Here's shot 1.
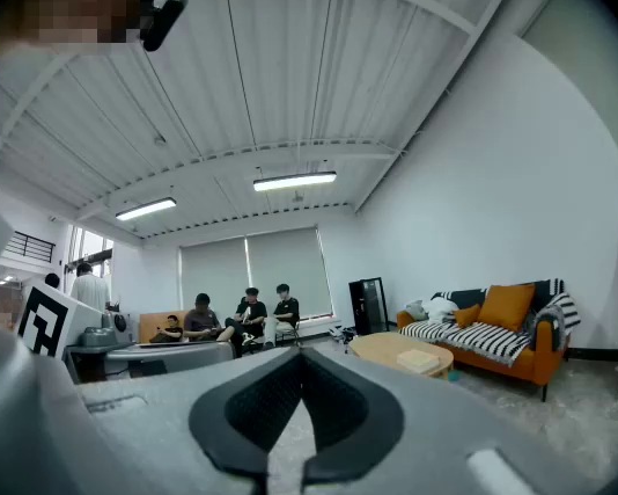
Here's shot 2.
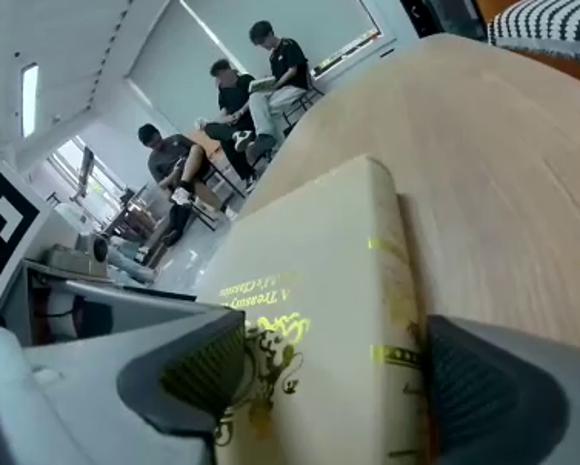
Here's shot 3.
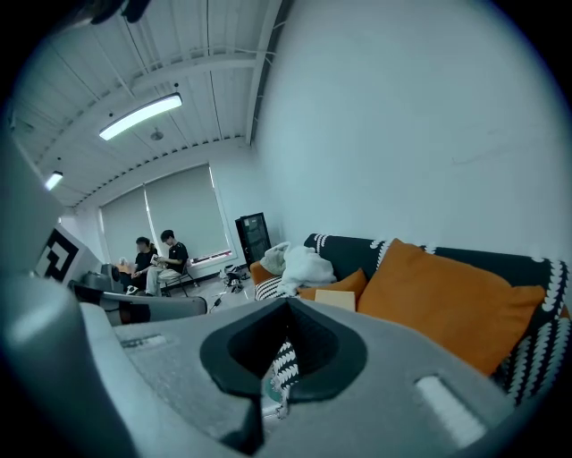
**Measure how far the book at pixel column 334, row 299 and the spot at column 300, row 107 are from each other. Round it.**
I get 1.3 m.

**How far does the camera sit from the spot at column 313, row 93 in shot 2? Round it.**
About 2.1 m.

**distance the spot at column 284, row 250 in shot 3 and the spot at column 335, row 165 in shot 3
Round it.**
Around 0.8 m.

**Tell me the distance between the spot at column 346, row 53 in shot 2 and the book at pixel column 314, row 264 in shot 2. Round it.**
Estimated: 2.9 m.

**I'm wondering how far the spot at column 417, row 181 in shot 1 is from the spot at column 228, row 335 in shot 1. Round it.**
Roughly 3.3 m in a straight line.

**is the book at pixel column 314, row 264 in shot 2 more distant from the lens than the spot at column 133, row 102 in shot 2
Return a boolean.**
False

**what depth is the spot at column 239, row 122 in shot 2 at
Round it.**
Estimated at 2.3 m.

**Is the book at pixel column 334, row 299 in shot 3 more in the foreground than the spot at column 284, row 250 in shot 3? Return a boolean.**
True

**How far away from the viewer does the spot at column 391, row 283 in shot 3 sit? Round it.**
Roughly 0.4 m from the viewpoint.

